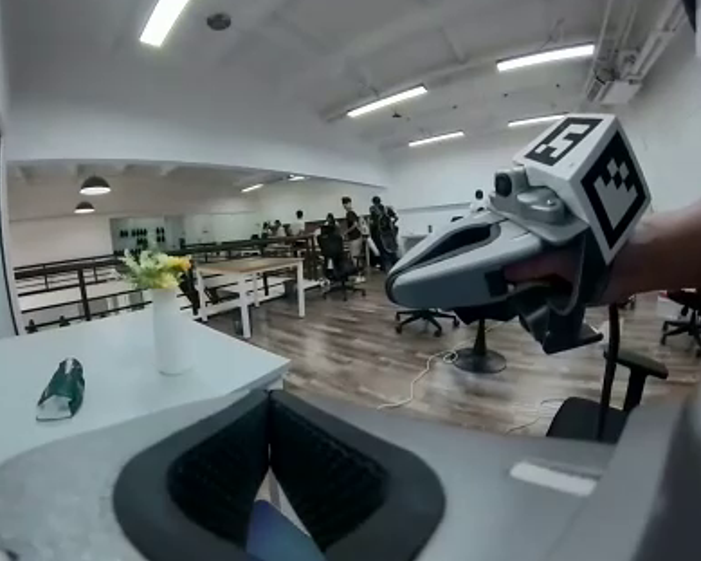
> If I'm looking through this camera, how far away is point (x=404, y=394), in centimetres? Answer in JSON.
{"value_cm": 183.1}
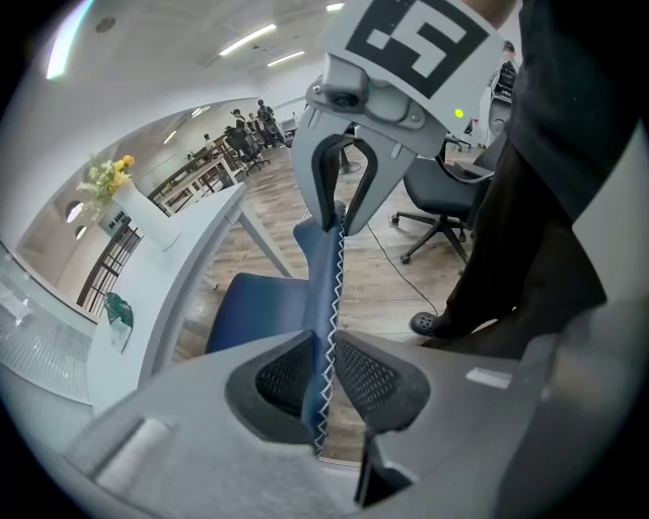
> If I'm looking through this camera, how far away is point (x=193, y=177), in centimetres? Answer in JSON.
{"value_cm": 167.6}
